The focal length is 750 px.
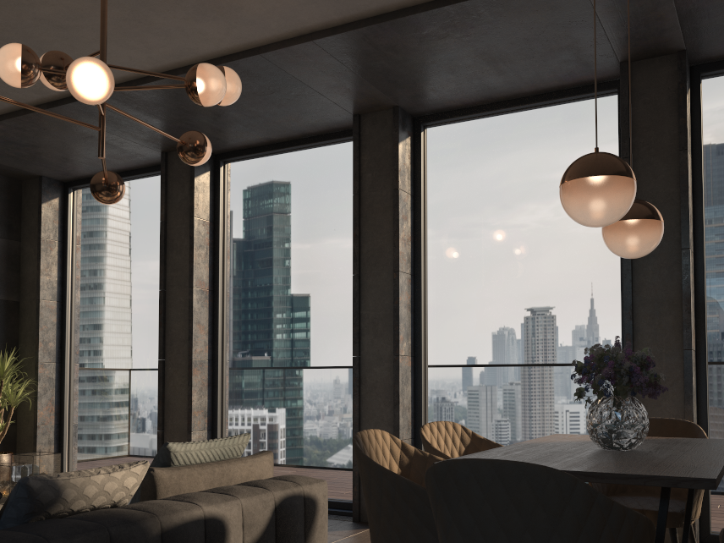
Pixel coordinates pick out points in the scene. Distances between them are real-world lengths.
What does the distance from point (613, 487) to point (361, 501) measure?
7.27 ft

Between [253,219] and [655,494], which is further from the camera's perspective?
[253,219]

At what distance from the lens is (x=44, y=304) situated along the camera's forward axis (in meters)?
7.22

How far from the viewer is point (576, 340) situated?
4.99 meters

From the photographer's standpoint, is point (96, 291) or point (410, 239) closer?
point (410, 239)

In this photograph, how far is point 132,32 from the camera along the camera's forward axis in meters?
4.54

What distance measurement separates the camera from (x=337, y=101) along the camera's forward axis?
5457 millimetres

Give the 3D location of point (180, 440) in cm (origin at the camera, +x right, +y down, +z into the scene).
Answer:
(-153, 142, 617)

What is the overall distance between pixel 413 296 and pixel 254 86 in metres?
1.84

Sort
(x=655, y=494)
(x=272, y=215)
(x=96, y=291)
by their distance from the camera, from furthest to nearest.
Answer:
1. (x=96, y=291)
2. (x=272, y=215)
3. (x=655, y=494)

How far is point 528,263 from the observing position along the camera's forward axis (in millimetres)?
5221

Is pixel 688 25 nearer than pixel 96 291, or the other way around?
pixel 688 25

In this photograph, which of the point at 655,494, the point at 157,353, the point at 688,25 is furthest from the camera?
the point at 157,353

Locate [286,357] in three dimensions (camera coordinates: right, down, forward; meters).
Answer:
(-0.62, 0.70, 6.09)

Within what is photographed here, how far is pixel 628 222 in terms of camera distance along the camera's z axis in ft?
9.72

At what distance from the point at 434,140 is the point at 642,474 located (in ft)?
13.4

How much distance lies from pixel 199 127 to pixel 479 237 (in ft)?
7.77

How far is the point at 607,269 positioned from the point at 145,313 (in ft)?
13.5

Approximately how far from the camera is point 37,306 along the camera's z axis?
7176mm

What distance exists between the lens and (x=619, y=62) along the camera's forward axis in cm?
481

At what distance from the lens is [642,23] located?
14.1 feet

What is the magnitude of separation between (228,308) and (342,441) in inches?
62.2

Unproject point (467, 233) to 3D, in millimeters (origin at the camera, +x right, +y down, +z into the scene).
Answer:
(764, -275, 5471)
